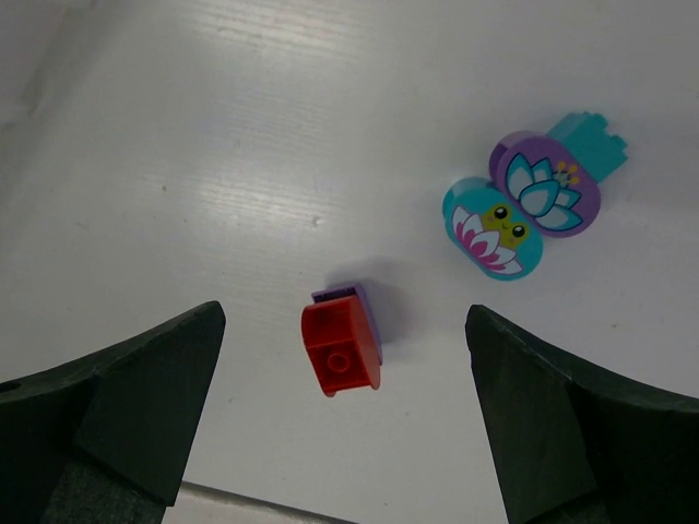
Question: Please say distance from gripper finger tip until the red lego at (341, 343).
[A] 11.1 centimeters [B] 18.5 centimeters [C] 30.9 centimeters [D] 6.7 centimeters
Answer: [A]

